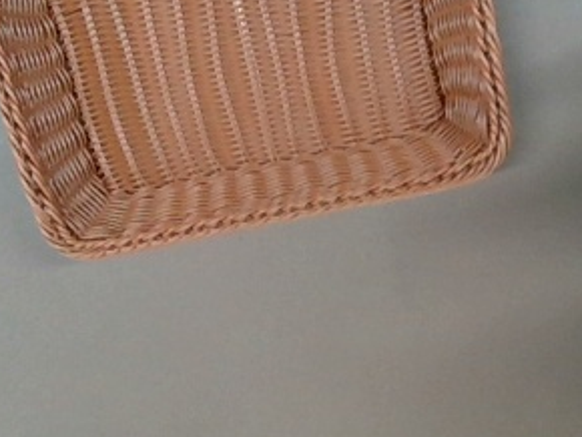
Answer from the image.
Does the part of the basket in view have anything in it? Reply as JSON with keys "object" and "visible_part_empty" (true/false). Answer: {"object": "basket", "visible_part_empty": true}
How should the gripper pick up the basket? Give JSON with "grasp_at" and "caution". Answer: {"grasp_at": "the braided rim", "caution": "grip gently so the weave isn't crushed or snagged"}
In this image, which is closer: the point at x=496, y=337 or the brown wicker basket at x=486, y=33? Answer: the brown wicker basket at x=486, y=33
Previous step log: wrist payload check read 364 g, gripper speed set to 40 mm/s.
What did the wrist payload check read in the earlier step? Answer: 364 g
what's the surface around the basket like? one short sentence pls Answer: It's a plain, smooth-looking grey surface.
